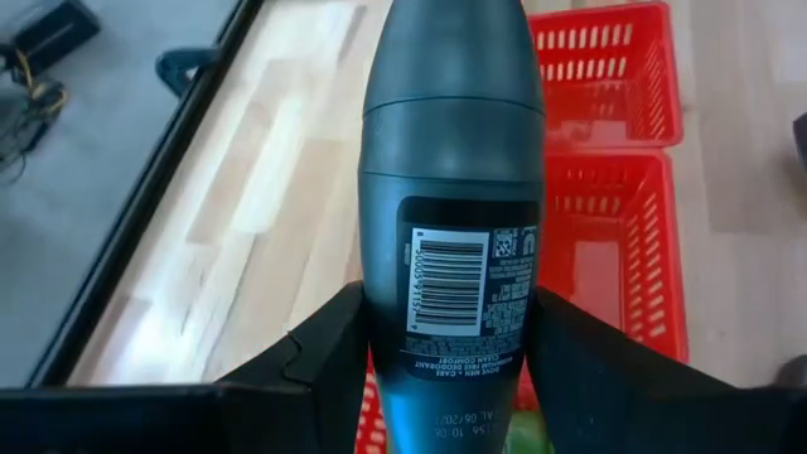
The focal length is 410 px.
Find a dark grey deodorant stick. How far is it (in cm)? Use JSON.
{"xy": [450, 189], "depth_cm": 8.1}
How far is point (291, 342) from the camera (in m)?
0.072
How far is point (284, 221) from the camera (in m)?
0.338
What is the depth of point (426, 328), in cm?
8.6
